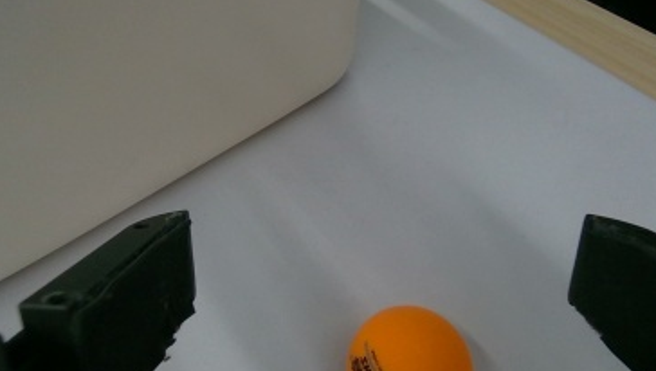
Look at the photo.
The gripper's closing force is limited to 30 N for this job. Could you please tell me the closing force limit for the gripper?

30 N

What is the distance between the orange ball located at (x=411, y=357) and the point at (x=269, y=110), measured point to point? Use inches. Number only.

5.0

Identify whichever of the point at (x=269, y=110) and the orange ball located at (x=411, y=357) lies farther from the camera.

point at (x=269, y=110)

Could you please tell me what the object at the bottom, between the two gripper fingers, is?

An orange ball

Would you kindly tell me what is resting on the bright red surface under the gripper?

The surface is actually pale grey or white, with a ball on it.

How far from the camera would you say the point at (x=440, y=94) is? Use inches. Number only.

8.7

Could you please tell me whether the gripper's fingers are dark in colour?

Yes, they are.

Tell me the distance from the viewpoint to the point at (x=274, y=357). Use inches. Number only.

5.8

